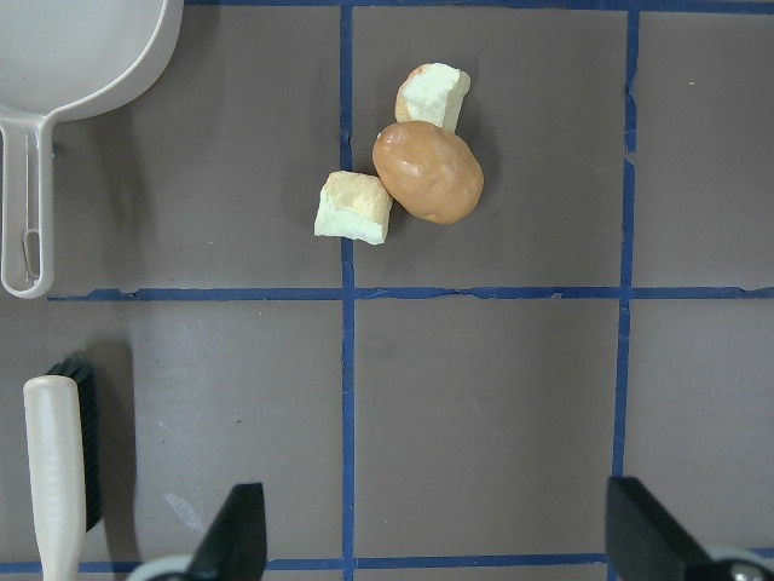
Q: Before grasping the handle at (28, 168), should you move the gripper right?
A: No
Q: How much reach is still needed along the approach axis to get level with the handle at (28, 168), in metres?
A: 0.256 metres ahead.
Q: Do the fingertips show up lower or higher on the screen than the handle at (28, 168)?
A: The fingertips are lower in the image.
